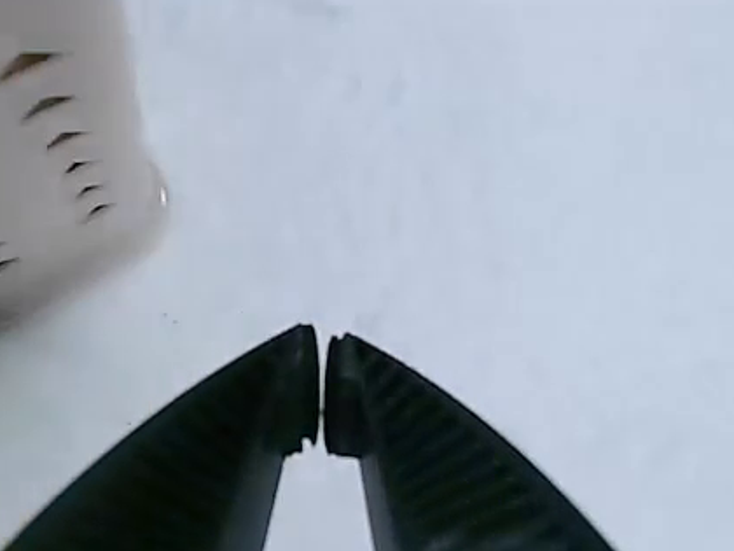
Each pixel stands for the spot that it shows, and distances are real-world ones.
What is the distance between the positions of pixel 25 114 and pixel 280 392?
0.212ft

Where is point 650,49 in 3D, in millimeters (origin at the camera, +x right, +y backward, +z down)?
(106, -292, -84)

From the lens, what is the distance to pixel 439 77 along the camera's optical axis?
0.27m

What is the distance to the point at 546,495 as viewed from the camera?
0.10m

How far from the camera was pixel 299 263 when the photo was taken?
251 mm

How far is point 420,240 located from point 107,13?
0.15 m

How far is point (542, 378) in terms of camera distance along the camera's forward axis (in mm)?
256

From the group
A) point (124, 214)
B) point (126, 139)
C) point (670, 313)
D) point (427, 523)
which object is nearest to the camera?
point (427, 523)

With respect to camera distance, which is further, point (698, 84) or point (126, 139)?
point (698, 84)

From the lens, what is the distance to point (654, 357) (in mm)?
264

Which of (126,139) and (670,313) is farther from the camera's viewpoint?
(670,313)

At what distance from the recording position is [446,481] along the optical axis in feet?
0.33

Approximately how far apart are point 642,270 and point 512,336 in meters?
0.05

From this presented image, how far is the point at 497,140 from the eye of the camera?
0.27 m

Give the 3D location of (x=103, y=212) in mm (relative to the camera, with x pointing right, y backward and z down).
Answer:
(-67, -201, -16)

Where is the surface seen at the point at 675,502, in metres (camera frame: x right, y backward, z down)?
(0.098, -0.253, 0.072)

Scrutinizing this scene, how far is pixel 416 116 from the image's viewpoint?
269 mm

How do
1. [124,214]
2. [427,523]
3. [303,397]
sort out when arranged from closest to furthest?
[427,523], [303,397], [124,214]

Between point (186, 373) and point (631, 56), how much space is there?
0.639 feet

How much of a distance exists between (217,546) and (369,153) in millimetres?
190

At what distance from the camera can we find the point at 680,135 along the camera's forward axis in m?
0.28

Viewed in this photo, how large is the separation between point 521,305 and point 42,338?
0.489 ft
